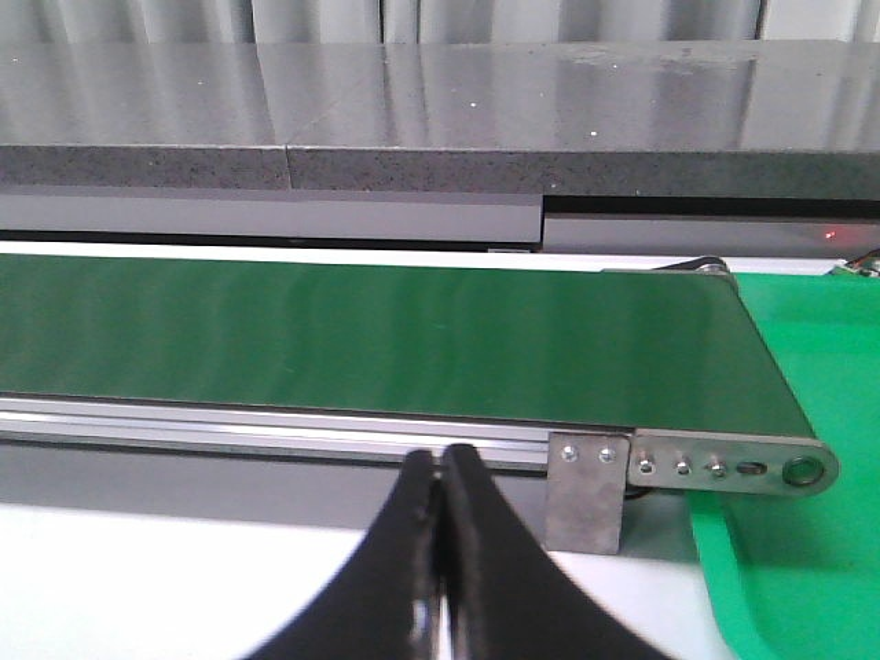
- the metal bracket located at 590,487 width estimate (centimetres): 3.2
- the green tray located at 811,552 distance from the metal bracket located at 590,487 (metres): 0.108
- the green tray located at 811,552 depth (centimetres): 30.8
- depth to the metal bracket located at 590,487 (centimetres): 29.6
